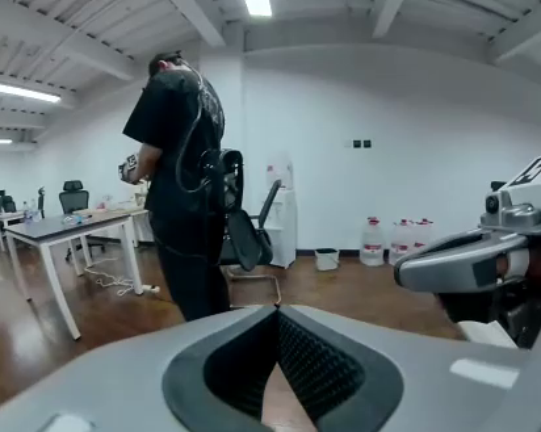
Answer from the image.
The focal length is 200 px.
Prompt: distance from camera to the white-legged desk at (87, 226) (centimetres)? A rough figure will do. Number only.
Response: 101

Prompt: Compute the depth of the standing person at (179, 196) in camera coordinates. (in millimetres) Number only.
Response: 655

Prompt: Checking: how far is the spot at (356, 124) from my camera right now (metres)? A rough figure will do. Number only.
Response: 1.86

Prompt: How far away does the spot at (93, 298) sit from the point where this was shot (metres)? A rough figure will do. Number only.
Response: 1.32

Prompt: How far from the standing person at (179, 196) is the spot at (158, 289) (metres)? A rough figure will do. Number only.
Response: 1.32

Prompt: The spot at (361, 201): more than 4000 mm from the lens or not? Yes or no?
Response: No.

